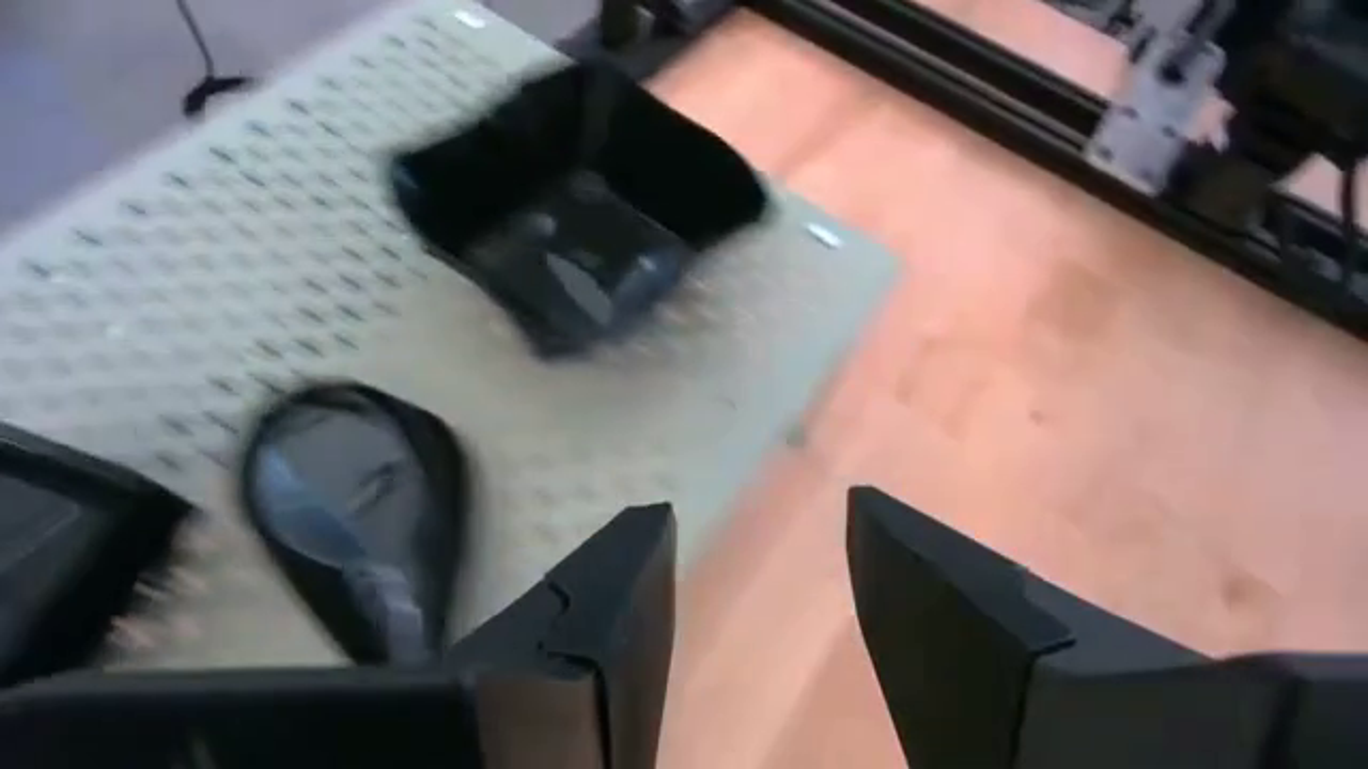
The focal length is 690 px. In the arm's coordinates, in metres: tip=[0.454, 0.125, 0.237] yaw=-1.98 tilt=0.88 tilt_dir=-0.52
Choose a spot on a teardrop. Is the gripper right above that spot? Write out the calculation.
Teardrop: at (351, 496)
Going straight down, the gripper lands at: (646, 694)
Gap right in the image ≈ -0.085 m
Gap up in the image ≈ 0.024 m
Image right, in the arm's axes = (cos(yaw), sin(yaw)) = (cos(-1.98), sin(-1.98)) = (-0.398, -0.917)
Image up, in the arm's axes = (-sin(yaw), cos(yaw)) = (0.917, -0.398)
Move = gap right × image right + gap up × image up = -0.085 × (-0.398, -0.917) + 0.024 × (0.917, -0.398) = (0.056, 0.068) m
New position = tip + move = (0.454, 0.125) + (0.056, 0.068) = (0.510, 0.193) m
Length of the move = √(0.056² + 0.068²) = 0.088 m
Lined up (within 0.02 m)? 0.088 ≥ 0.02, so no
